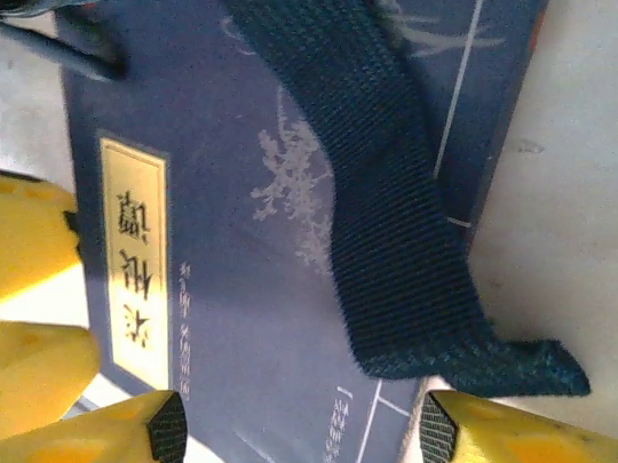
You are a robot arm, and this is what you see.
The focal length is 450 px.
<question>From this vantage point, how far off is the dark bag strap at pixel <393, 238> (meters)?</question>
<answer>approximately 0.081 m</answer>
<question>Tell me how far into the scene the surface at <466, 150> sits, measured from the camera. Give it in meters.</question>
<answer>approximately 0.083 m</answer>
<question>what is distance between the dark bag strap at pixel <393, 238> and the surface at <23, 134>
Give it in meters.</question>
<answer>approximately 0.199 m</answer>
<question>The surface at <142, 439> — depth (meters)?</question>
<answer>approximately 0.071 m</answer>
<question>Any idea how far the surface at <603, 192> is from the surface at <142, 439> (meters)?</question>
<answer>approximately 0.088 m</answer>
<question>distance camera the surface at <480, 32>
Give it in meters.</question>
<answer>approximately 0.076 m</answer>
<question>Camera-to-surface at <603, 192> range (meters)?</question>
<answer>approximately 0.078 m</answer>
